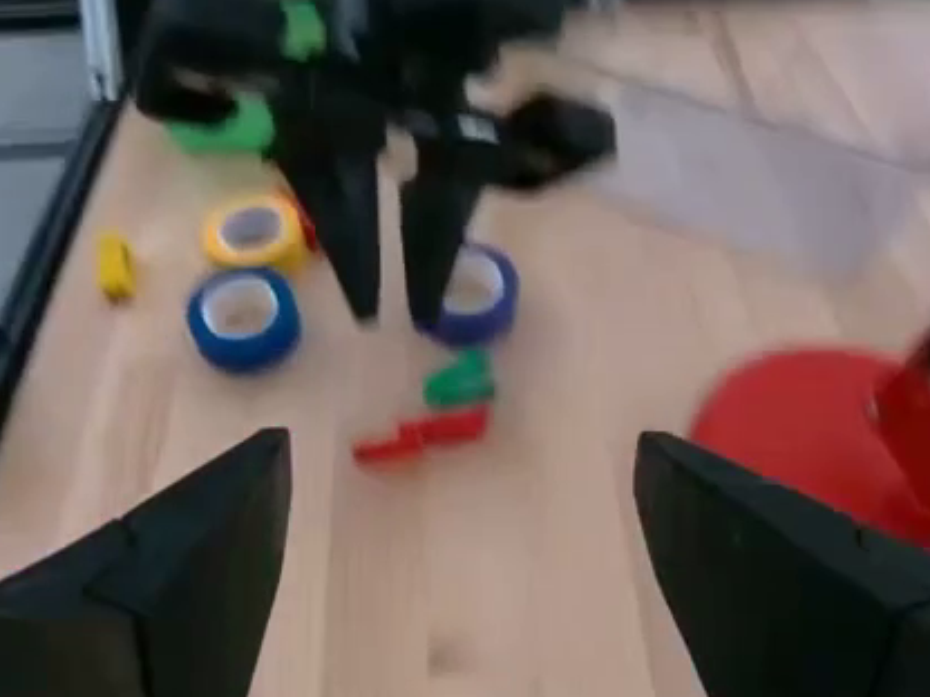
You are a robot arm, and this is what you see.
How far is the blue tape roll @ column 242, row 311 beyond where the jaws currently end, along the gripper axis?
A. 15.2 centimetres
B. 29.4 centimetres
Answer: B.
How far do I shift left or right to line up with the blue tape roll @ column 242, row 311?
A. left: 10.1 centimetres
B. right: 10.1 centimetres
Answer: A.
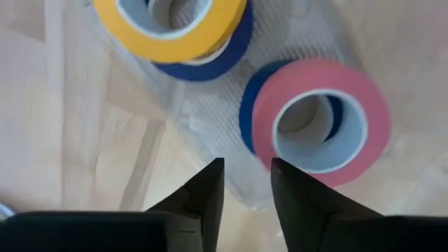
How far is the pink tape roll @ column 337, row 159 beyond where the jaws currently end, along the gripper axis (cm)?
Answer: 0.9 centimetres.
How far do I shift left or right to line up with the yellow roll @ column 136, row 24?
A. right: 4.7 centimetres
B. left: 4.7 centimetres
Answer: B.
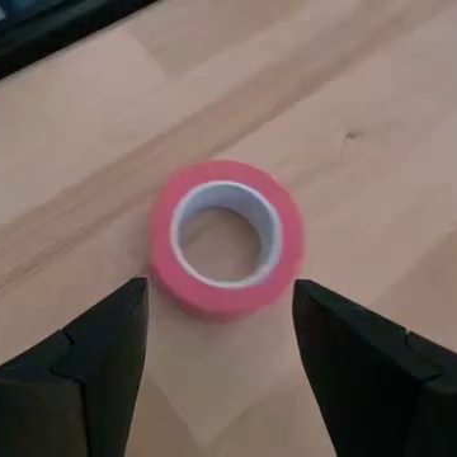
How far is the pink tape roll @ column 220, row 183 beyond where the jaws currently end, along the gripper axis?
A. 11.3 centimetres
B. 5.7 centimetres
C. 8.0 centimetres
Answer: B.
